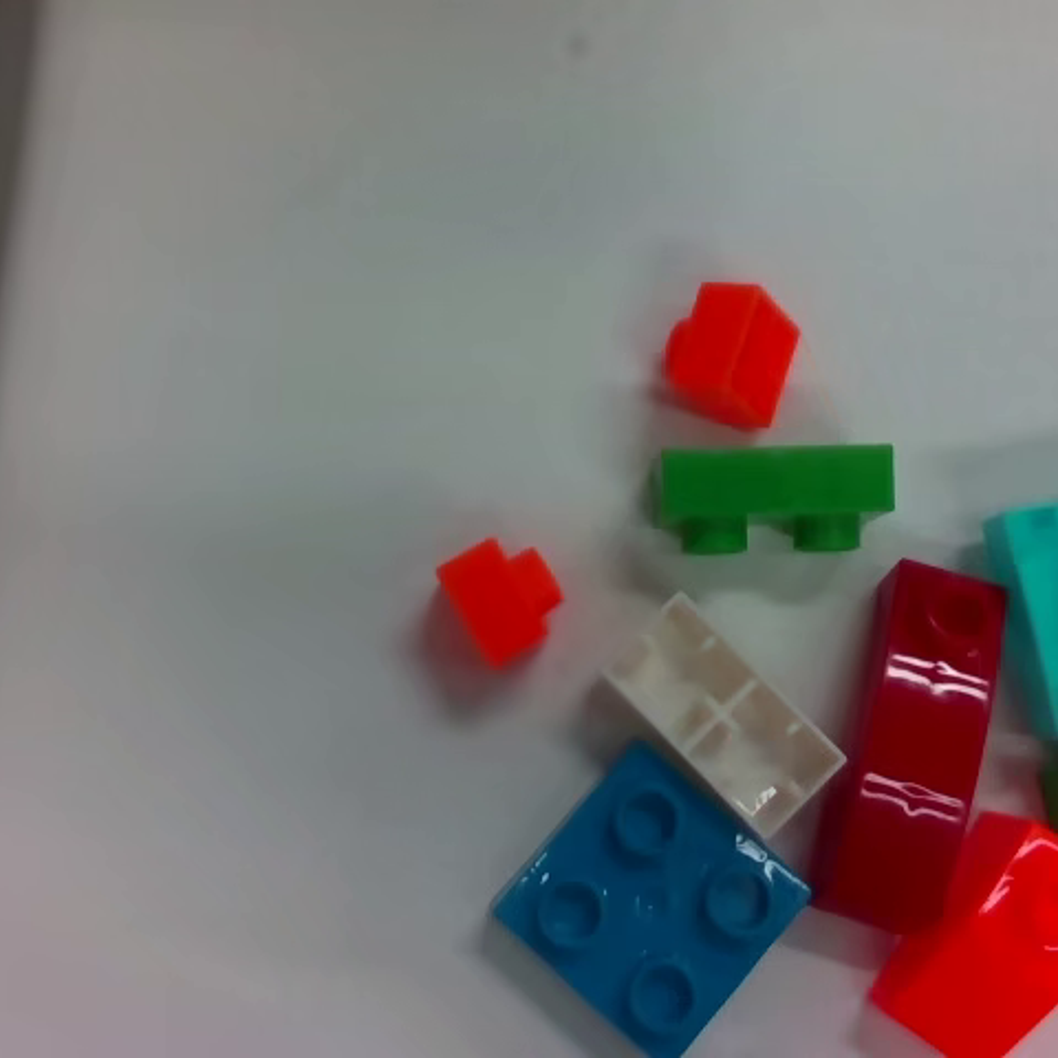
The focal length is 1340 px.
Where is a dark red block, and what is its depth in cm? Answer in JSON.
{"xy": [900, 803], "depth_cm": 18.0}
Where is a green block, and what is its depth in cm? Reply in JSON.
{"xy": [816, 494], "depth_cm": 18.2}
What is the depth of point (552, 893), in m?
0.177
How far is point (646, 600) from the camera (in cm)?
19.5
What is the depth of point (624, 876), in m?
0.179
